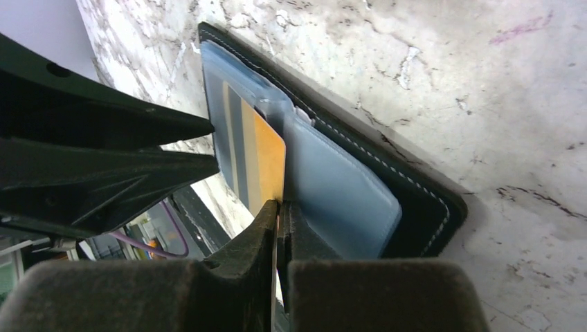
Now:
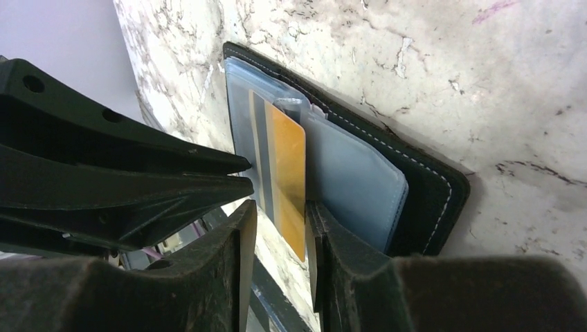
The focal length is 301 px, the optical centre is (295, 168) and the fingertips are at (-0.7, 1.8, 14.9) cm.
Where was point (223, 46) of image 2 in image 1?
[198, 26]
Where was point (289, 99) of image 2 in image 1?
[269, 100]
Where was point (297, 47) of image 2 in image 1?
[286, 38]
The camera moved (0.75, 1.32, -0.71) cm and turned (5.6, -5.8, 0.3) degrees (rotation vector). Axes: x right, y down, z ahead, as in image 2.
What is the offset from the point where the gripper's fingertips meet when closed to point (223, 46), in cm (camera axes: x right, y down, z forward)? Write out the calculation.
In image 1: (198, 26)
Lens distortion: small
With the camera's turn undone = (198, 26) rotated by (-5.6, 5.8, -0.3) degrees = (233, 64)
Parallax in y = 64 - 46 = 18 px
Pixels from centre = 64 - 168 = -104 px
Depth = (focal length * move down - pixels from centre * move ahead) / parallax = (301 * 1.32 - (-104) * (-0.71)) / 18 = (397.32 - 73.84) / 18 = 323.48 / 18 = 18.0 cm
Right of the camera = (x - centre x) * depth / focal length = (223 - 295) * 18.0 / 301 = -4.3 cm
Down from the camera = (y - centre y) * depth / focal length = (46 - 168) * 18.0 / 301 = -7.3 cm
Offset = (right, down, depth) - fingertips = (-4.3, -7.3, 18.0) - (-0.7, 1.8, 14.9) = (-3.6, -9.1, 3.1) cm
Would the fingertips close on that exact spot? no
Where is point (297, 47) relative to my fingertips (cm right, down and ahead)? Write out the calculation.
In image 1: (286, 38)
Lens distortion: small
With the camera's turn undone = (286, 38) rotated by (-5.6, 5.8, -0.3) degrees = (316, 71)
Parallax in y = 71 - 47 = 24 px
Pixels from centre = 71 - 168 = -97 px
Depth = (focal length * move down - pixels from centre * move ahead) / parallax = (301 * 1.32 - (-97) * (-0.71)) / 24 = (397.32 - 68.87) / 24 = 328.45 / 24 = 13.7 cm
Right of the camera = (x - centre x) * depth / focal length = (297 - 295) * 13.7 / 301 = 0.1 cm
Down from the camera = (y - centre y) * depth / focal length = (47 - 168) * 13.7 / 301 = -5.5 cm
Offset = (right, down, depth) - fingertips = (0.1, -5.5, 13.7) - (-0.7, 1.8, 14.9) = (0.8, -7.3, -1.2) cm
Would the fingertips close on that exact spot? no
